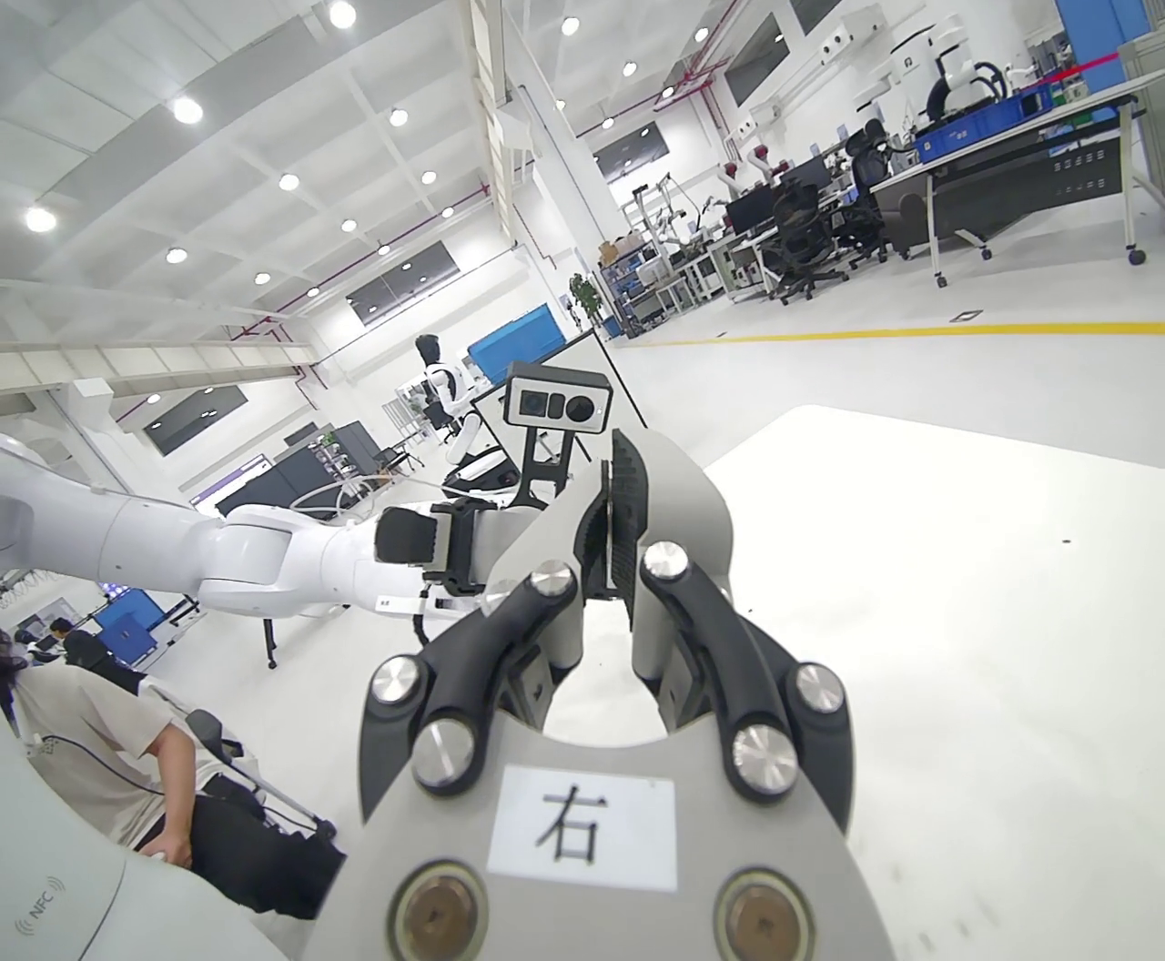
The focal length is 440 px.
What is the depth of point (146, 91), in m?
2.420
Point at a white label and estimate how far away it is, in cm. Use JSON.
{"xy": [564, 809], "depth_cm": 5.8}
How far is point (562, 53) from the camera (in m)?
4.650
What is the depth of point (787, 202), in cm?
351.8
